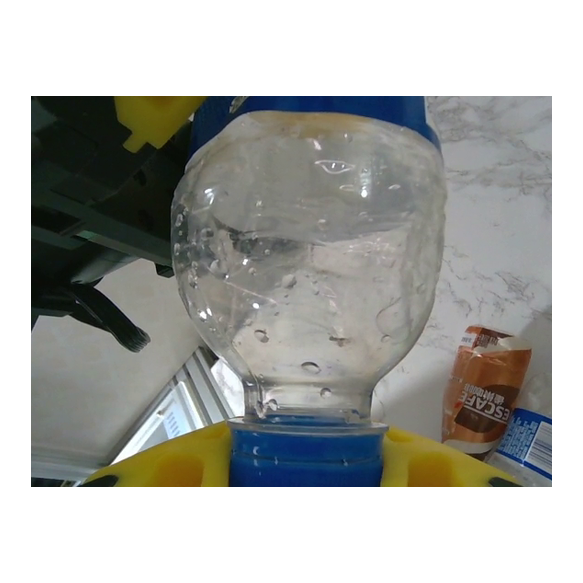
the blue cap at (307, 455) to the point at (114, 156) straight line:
70 millimetres
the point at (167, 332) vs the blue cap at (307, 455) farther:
the point at (167, 332)
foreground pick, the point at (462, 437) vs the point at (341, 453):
the point at (341, 453)
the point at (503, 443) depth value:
282 millimetres
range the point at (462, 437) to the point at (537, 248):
227 millimetres
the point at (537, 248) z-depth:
386 millimetres
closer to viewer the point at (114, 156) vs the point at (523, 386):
the point at (114, 156)
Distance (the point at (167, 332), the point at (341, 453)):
609 millimetres
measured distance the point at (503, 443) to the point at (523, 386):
56 millimetres
